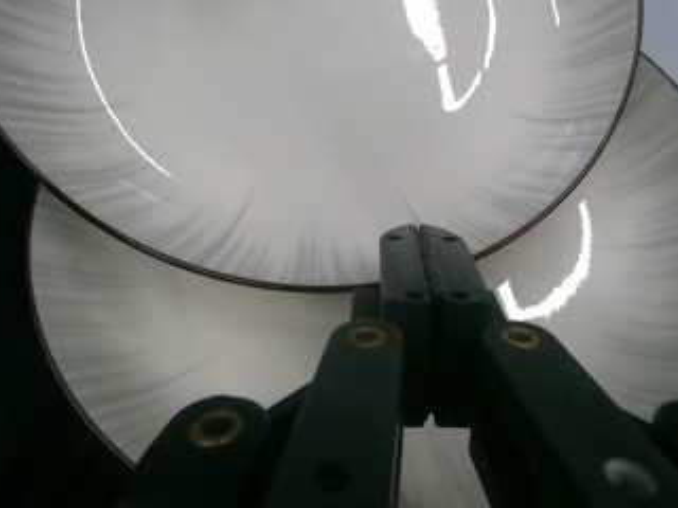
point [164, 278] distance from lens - 136 mm
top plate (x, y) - [304, 128]
